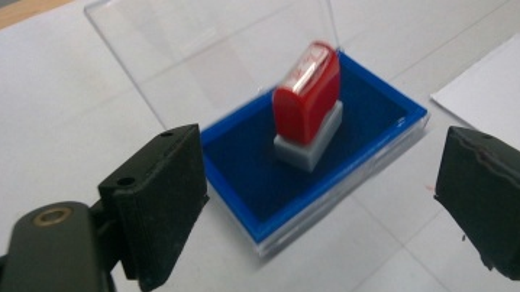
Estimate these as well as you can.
distance camera to the small red cylindrical stamp = 15.5 cm
the small red cylindrical stamp length = 5.5 cm
